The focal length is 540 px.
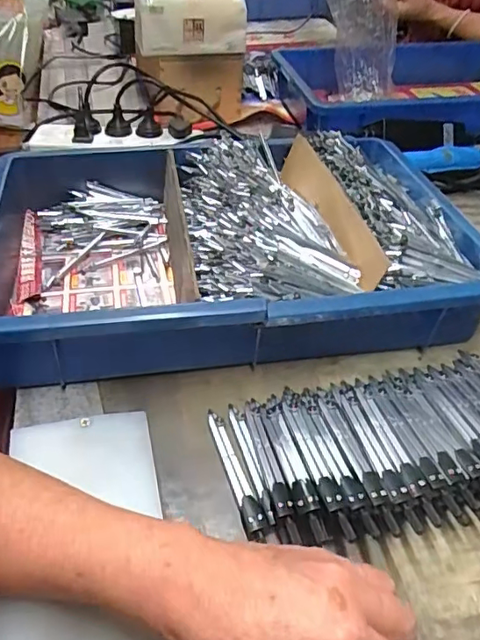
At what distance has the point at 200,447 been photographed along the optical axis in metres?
0.386

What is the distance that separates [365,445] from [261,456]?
6.9 centimetres

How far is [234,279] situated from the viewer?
423 mm

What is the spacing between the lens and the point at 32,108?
36.66 inches

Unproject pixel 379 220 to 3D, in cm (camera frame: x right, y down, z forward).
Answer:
(12.0, -8.6, 46.4)

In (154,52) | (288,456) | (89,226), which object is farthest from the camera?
(154,52)

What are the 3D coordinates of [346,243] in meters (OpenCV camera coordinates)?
(0.094, -0.068, 0.476)

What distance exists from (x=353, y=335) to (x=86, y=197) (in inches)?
12.71

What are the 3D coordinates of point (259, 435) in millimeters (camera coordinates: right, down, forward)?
(13, 80, 385)

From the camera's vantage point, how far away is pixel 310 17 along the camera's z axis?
3.898 feet

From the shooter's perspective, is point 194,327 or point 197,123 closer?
point 194,327

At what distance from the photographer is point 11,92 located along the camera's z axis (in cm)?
89.9

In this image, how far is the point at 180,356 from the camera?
0.409m

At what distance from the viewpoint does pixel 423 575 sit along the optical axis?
33.0 cm

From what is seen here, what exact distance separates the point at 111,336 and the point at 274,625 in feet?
0.677

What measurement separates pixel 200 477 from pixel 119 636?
0.355ft

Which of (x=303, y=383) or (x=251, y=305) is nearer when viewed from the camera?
(x=251, y=305)

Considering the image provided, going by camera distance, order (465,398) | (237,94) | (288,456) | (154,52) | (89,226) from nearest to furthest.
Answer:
(288,456), (465,398), (89,226), (154,52), (237,94)

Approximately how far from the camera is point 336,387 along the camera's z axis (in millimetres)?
424

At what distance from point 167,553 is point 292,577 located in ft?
0.188

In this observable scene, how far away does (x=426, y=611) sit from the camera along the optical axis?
31.8 cm

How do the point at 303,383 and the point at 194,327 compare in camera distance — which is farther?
the point at 303,383
